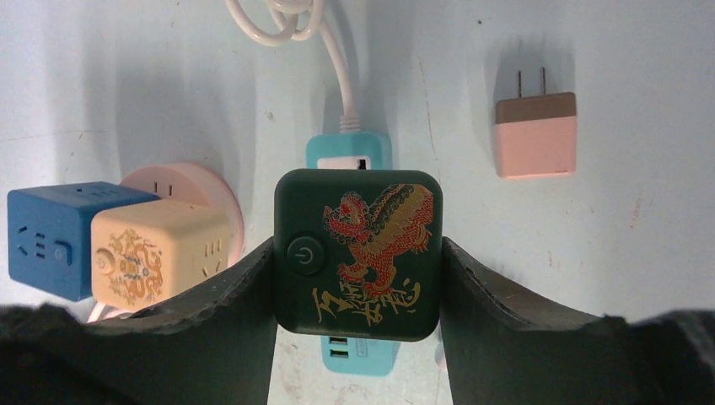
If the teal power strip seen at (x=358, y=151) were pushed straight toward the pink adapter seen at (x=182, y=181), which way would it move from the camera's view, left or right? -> left
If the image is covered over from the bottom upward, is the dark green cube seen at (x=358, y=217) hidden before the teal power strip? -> yes
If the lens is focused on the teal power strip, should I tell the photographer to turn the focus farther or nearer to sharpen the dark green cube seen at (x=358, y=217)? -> nearer
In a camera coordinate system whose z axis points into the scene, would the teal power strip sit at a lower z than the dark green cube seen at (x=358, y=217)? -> no
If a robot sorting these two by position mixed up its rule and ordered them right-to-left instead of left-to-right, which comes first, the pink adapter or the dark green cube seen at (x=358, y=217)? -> the dark green cube
